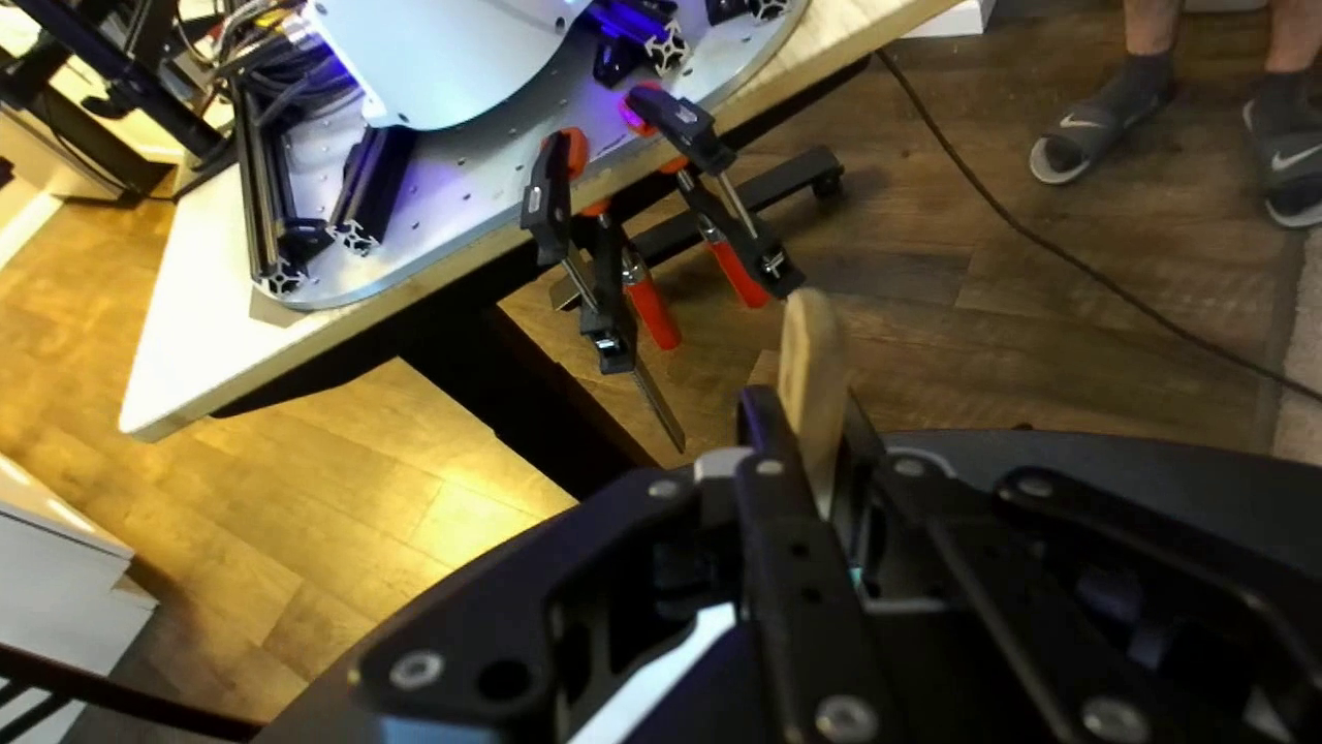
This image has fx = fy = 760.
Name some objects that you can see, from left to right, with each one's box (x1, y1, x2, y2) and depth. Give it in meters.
1. round metal plate: [275, 0, 808, 310]; 0.496 m
2. black slide sandal: [1029, 85, 1175, 186]; 1.354 m

